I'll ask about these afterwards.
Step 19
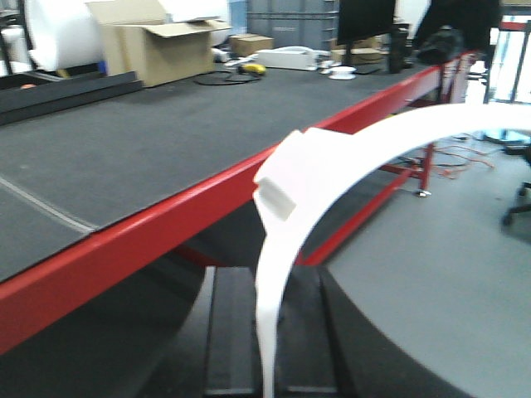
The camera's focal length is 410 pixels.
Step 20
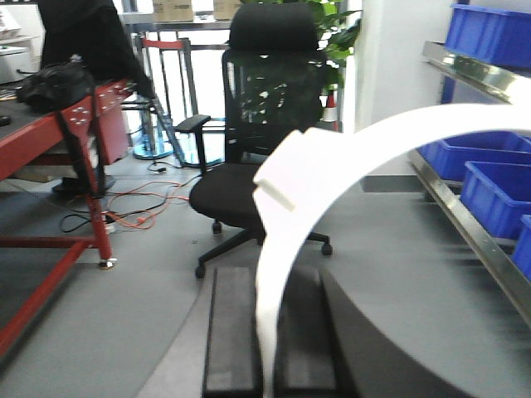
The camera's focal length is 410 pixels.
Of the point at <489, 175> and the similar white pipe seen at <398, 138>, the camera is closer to the similar white pipe seen at <398, 138>.
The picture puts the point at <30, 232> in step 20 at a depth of 213.0 centimetres.
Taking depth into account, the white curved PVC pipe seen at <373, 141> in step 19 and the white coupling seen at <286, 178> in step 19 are 2.6 centimetres apart.
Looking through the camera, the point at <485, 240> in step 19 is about 190.8 centimetres away.
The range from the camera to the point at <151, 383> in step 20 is 6.8 centimetres.
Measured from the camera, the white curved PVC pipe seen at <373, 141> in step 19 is 10.6 centimetres away.
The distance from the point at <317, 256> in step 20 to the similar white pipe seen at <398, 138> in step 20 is 183.5 centimetres.
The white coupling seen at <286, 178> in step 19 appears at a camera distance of 11.7 centimetres.
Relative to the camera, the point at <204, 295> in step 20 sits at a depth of 9.3 centimetres.
